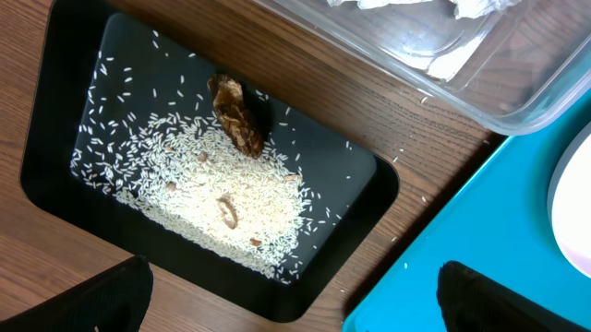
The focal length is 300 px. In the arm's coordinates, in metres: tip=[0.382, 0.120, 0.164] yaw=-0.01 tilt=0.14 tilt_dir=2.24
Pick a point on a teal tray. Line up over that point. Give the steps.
Teal tray: pixel (489, 231)
Going straight down, the gripper lands at: (313, 138)
Error right in the image: about 0.162 m
Error up in the image: about -0.079 m
Image right, in the arm's axes = (cos(yaw), sin(yaw)) = (cos(-0.01), sin(-0.01)) = (1.000, -0.010)
Image up, in the arm's axes = (-sin(yaw), cos(yaw)) = (0.010, 1.000)
Move = error right * image right + error up * image up = 0.162 * (1.000, -0.010) + (-0.079) * (0.010, 1.000) = (0.161, -0.081) m
Target = tip + move = (0.382, 0.120) + (0.161, -0.081) = (0.543, 0.039) m
Length of the move = sqrt(0.161^2 + (-0.081)^2) = 0.180 m
Lined up already (within 0.02 m)? 0.180 >= 0.02, so no
